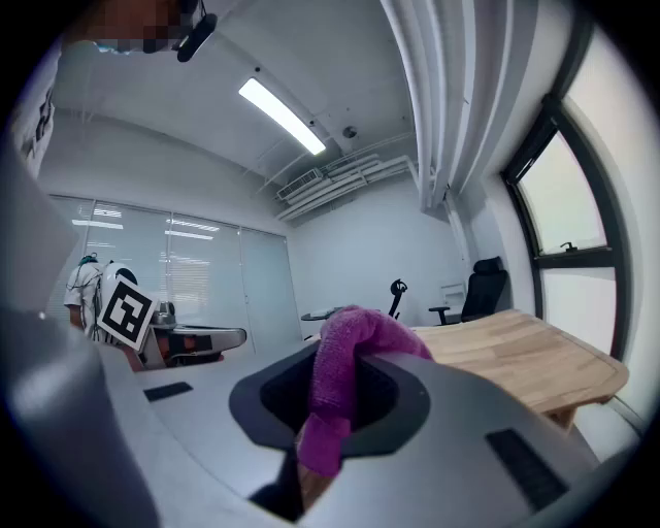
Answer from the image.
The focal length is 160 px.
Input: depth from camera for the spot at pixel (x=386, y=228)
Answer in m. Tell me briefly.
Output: About 2.52 m from the camera.
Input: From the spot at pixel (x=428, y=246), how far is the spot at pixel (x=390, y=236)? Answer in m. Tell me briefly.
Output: Straight line: 0.63 m.
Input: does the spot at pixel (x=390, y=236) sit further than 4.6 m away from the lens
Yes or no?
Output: no
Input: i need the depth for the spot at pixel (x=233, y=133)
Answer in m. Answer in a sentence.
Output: Its depth is about 1.68 m.
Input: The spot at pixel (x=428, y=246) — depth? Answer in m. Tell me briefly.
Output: Maybe 2.18 m.
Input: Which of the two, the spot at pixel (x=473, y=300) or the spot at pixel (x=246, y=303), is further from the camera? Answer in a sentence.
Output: I think the spot at pixel (x=246, y=303).
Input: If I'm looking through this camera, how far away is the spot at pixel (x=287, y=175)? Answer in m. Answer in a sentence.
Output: It's 2.79 m away.
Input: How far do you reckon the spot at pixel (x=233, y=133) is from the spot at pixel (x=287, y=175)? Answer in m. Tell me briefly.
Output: Roughly 1.26 m.
